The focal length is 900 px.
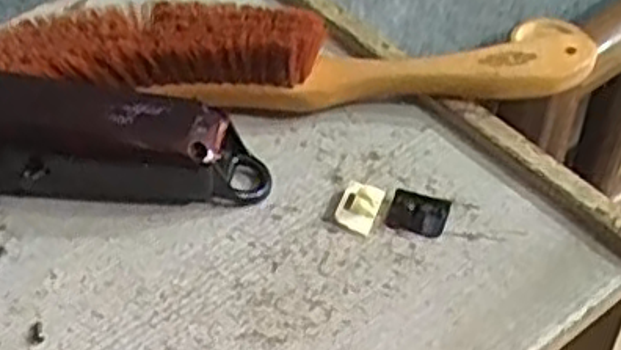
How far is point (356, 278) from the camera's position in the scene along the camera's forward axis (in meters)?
0.346

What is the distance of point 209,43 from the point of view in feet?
1.247

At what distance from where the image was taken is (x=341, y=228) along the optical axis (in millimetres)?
362

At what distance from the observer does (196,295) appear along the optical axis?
0.345m

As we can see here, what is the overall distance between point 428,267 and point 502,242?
1.22 inches

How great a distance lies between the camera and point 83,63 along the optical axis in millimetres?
381

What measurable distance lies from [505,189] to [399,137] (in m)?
0.052

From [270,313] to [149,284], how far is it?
5.0cm

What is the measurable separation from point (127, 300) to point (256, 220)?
6.1cm

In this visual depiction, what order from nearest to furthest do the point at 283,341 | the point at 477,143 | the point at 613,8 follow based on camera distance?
the point at 283,341 < the point at 477,143 < the point at 613,8

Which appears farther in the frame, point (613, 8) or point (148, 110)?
point (613, 8)

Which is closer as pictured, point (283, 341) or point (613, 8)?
point (283, 341)

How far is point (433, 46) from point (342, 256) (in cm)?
47.9

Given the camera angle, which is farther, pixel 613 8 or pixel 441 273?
pixel 613 8

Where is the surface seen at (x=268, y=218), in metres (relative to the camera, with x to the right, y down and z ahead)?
(-0.017, 0.018, 0.368)

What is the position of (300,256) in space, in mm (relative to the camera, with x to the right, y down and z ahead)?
(-4, 32, 355)

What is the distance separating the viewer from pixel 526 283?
34.1 cm

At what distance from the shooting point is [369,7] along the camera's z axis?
0.706 meters

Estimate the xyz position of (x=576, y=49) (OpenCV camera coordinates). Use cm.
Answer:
(11.4, -5.4, 39.2)

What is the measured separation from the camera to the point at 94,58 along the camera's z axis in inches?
15.07

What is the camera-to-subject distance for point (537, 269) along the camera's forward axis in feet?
1.130

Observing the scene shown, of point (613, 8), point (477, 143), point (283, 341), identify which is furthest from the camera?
point (613, 8)

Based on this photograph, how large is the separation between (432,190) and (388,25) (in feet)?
1.287
